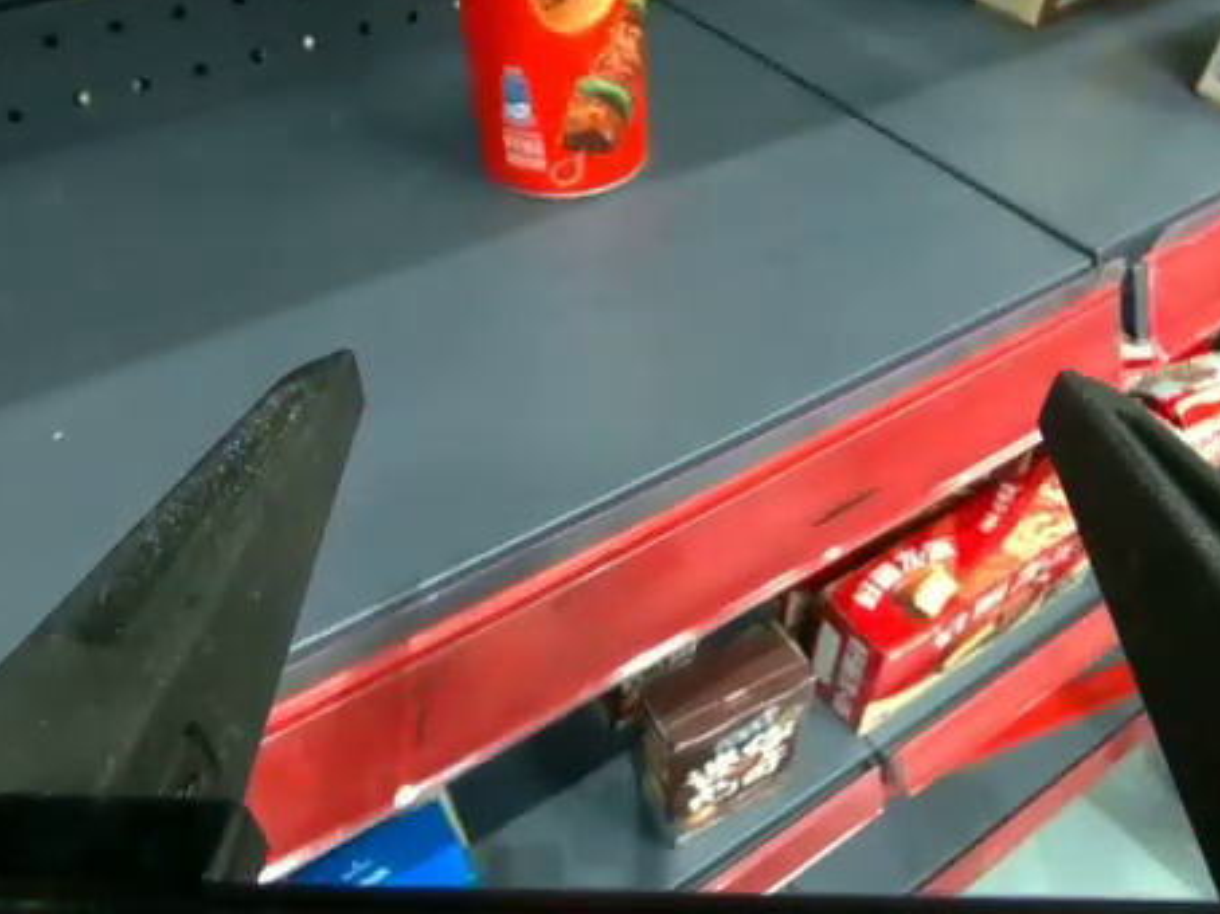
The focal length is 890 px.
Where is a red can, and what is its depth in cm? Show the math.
Pixel: (560, 68)
Opposite edges: (468, 72), (646, 72)
Span in pixels = 646 − 468 = 178 px
Real span ≈ 6.3 cm
Depth = focal length × real span / span in pixels = 890 × 6.3 / 178 = 31.5 cm
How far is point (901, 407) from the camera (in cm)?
26.5
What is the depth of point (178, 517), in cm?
9.3
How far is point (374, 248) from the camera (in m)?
0.313
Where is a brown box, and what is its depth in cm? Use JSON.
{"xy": [721, 727], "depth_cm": 47.6}
